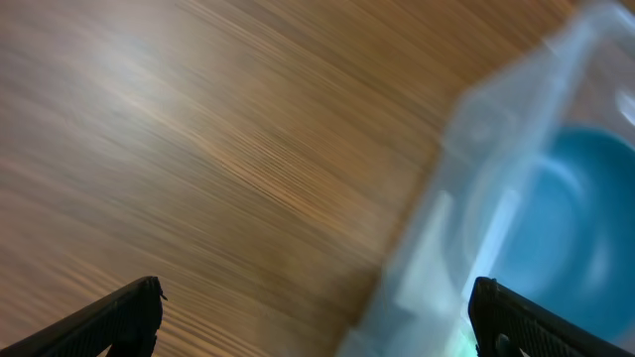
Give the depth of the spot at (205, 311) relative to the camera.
The spot at (205, 311) sits about 27.6 cm away.
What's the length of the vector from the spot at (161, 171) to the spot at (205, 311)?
I get 12.6 cm.
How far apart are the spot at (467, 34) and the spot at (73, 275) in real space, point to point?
Just about 43.6 cm.
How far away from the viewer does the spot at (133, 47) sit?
I'd estimate 26.8 cm.
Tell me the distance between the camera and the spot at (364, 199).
Around 31.2 cm.
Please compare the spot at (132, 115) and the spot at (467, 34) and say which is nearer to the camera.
The spot at (132, 115), I think.
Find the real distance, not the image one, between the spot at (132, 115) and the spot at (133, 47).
approx 5.8 cm
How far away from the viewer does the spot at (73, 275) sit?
That's 25.3 cm.
